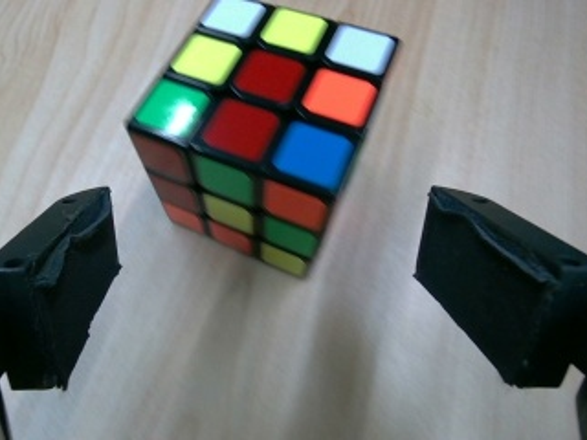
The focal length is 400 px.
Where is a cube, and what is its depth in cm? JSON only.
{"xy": [259, 138], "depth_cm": 9.3}
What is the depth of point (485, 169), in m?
0.154
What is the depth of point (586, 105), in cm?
16.5
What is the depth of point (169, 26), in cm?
19.8
